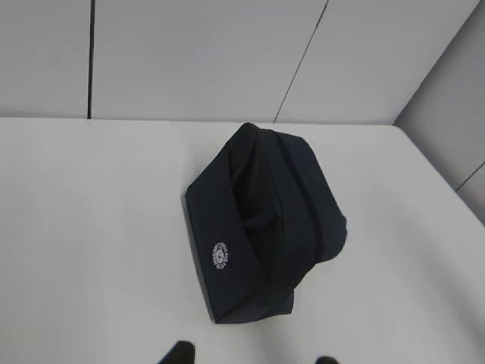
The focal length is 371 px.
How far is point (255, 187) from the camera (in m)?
0.415
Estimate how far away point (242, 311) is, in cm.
39.8
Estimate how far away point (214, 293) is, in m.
0.425
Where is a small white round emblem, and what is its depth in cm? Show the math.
Pixel: (221, 255)
Edge pixels: (220, 242), (220, 269)
Size in the image = 269 - 242 = 27 px
Physical size ≈ 3.1 cm
Distance from the camera = focal length · physical size / size in the image = 371 · 3.1 / 27 = 42.6 cm
